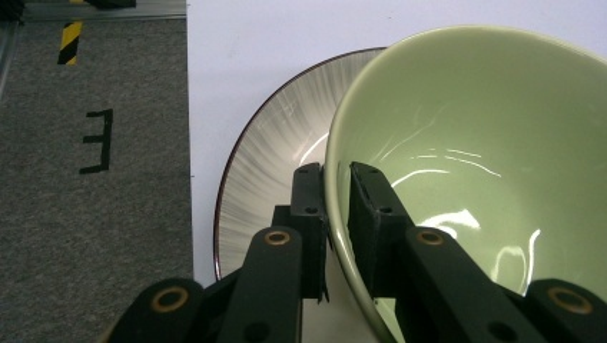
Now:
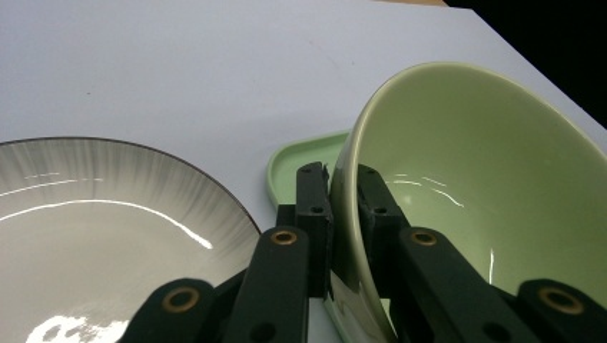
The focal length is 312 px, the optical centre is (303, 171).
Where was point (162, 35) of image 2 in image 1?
out of view
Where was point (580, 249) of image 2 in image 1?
out of view
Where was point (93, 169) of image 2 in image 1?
[430, 80]
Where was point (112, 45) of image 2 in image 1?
out of view
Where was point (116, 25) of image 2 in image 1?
out of view
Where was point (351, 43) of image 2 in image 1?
out of view
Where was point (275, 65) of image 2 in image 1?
out of view
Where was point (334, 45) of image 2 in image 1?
out of view
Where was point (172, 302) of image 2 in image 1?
on the gripper
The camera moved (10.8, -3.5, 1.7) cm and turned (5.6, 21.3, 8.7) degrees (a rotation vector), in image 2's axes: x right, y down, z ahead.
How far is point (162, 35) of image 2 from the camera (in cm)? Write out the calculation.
Match in image 1: out of view, so can't triangulate
Estimated depth: about 26.8 cm
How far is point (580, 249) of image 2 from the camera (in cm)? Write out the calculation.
Match in image 1: out of view, so can't triangulate
Estimated depth: about 11.3 cm
